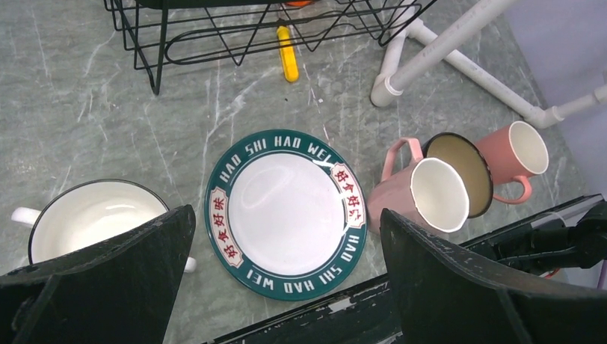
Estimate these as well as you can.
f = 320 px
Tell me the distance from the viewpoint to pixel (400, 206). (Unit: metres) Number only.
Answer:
0.355
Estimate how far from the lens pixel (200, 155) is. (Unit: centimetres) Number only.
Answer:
37.3
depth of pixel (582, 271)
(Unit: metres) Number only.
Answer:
0.581
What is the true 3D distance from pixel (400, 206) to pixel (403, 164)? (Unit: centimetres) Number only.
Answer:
12.8
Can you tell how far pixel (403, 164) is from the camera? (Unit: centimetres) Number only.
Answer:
46.7
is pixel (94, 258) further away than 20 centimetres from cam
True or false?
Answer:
False
